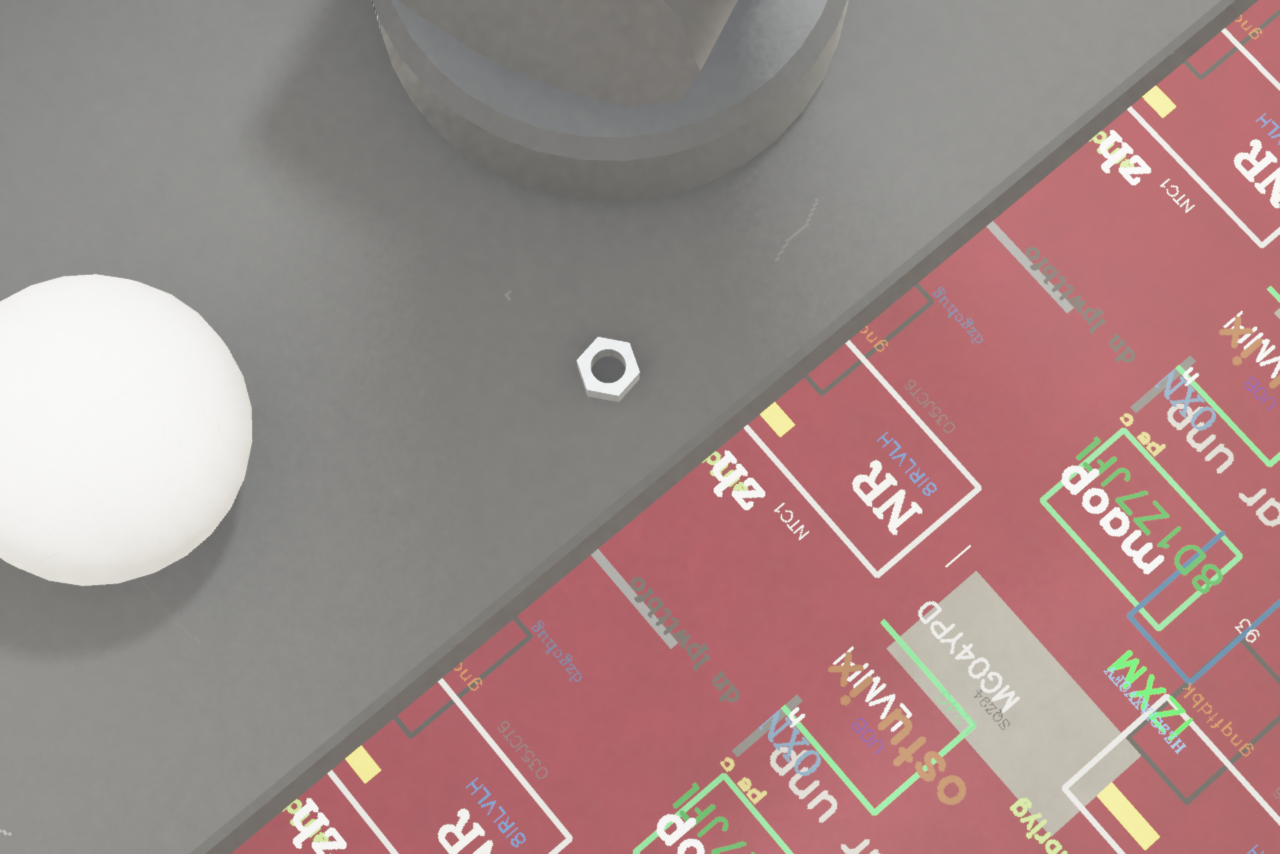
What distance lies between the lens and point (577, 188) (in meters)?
0.457

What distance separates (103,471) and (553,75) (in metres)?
0.125

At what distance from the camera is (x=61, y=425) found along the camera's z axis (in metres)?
0.388

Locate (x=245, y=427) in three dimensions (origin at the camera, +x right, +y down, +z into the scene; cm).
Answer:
(-8.4, 0.0, 41.8)

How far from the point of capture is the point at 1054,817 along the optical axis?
1.331m

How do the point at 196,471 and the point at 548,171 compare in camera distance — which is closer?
the point at 196,471

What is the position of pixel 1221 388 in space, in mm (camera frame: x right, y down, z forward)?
(417, -28, 1400)

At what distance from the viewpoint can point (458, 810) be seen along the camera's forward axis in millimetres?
1330

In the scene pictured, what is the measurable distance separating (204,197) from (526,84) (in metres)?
0.087

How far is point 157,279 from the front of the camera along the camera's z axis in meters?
0.464

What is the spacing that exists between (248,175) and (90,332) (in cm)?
8.7

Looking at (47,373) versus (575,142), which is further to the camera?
(575,142)

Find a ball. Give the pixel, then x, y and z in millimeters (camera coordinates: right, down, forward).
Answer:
(113, 430), at (-105, 1, 391)

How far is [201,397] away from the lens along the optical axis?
15.88 inches

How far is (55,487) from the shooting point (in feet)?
1.280

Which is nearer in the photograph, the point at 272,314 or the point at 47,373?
the point at 47,373

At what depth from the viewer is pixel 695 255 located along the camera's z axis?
1.529 ft

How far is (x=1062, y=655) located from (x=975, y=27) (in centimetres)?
93.7
